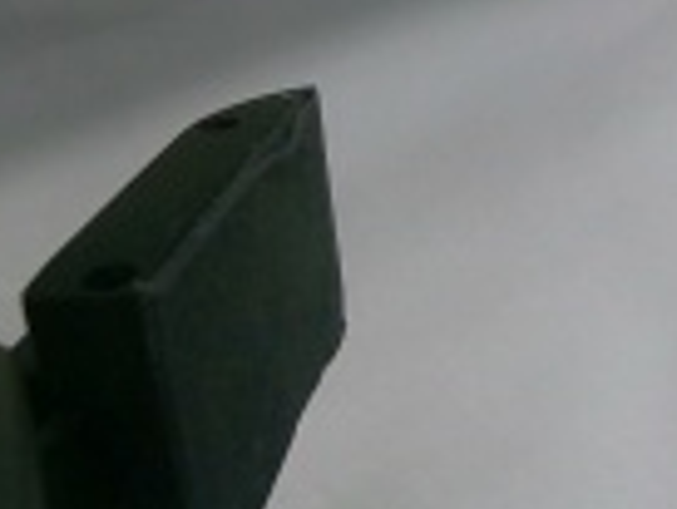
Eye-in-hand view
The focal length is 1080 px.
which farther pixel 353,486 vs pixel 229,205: pixel 353,486
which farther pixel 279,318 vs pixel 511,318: pixel 511,318
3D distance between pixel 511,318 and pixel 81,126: 8.1 cm
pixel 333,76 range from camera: 20.9 cm
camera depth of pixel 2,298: 18.6 cm
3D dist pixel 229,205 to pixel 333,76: 12.5 cm
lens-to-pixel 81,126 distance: 19.9 cm
